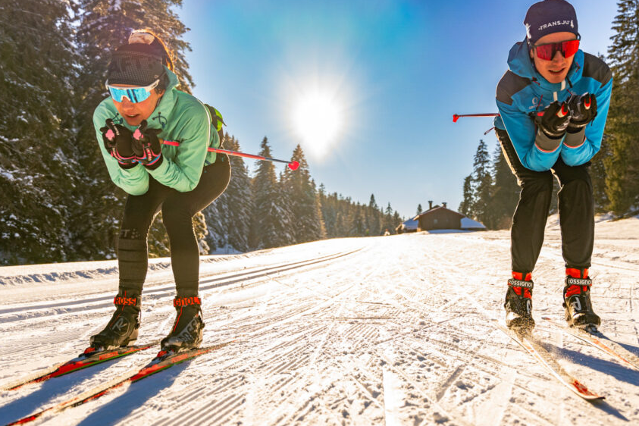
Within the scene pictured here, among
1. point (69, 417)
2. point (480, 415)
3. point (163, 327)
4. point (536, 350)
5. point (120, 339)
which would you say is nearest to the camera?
point (480, 415)

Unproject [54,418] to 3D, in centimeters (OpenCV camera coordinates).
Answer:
(-85, 67, 121)

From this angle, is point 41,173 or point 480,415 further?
point 41,173

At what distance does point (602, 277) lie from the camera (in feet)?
11.5

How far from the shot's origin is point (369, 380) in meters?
1.37

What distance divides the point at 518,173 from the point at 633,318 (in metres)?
1.10

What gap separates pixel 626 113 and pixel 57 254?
93.7ft

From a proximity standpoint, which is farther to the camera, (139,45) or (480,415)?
(139,45)

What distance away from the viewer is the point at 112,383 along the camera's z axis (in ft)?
4.92

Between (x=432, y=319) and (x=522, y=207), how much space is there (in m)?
0.91

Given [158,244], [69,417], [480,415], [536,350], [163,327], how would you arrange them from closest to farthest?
[480,415] → [69,417] → [536,350] → [163,327] → [158,244]

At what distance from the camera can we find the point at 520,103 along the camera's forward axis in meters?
2.11

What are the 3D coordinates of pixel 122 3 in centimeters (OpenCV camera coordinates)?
(-695, -741, 1428)

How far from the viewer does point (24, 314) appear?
3042 millimetres

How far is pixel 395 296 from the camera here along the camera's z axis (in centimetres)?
324

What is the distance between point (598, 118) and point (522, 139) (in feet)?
1.44

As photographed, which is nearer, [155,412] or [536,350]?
[155,412]

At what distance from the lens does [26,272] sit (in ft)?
17.1

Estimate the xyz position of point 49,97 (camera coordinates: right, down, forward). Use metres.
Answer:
(-9.42, -3.98, 14.04)

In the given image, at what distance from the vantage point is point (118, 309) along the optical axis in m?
2.15

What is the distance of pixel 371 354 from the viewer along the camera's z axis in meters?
1.67

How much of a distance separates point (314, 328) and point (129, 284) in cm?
112

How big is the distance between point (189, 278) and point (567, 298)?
224 centimetres
